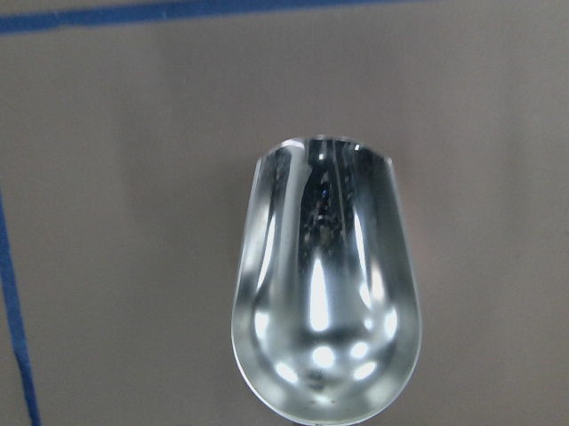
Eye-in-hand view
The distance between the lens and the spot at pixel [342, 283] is 22.8 cm.
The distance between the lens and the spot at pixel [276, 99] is 23.5 cm.
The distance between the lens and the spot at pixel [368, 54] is 23.0 cm.
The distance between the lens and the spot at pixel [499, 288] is 25.1 cm.
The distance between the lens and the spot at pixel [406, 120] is 23.6 cm.
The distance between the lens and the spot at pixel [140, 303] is 25.6 cm.
